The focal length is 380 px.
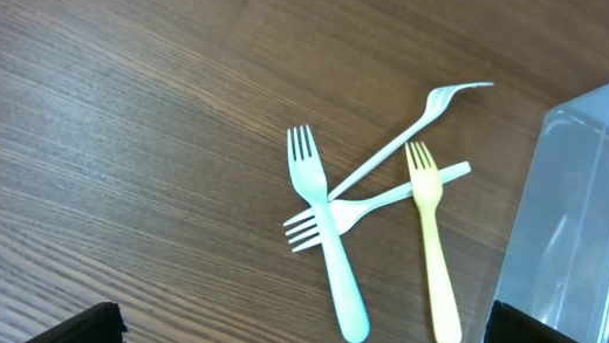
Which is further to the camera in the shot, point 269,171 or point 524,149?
point 524,149

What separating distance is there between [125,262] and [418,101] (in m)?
0.248

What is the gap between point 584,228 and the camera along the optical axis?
9.78 inches

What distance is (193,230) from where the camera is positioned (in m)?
0.256

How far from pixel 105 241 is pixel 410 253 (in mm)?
214

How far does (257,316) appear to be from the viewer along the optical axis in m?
0.255

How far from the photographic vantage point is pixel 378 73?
308mm

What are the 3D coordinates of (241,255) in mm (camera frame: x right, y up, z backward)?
(-43, -58, -260)

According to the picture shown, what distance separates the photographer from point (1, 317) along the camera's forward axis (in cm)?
22.2

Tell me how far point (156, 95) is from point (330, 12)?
0.150 metres

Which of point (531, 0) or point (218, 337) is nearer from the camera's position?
point (218, 337)

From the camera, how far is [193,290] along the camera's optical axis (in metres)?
0.249

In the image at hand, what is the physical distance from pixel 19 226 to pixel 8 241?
0.011 meters

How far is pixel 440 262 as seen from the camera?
28.6 cm

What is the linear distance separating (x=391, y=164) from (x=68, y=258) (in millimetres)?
232

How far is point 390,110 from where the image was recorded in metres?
0.305

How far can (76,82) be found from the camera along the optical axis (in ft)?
0.838

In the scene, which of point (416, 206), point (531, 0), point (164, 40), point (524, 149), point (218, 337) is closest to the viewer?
point (218, 337)

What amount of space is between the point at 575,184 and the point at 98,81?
1.253 feet

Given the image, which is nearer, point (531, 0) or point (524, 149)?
point (524, 149)

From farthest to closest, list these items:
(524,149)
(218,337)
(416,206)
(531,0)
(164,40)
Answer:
(531,0), (524,149), (416,206), (164,40), (218,337)

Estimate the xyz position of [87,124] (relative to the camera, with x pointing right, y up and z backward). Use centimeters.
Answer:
(-14.4, 3.1, -25.2)

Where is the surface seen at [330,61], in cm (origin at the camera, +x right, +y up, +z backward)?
(2.0, 8.6, -30.0)
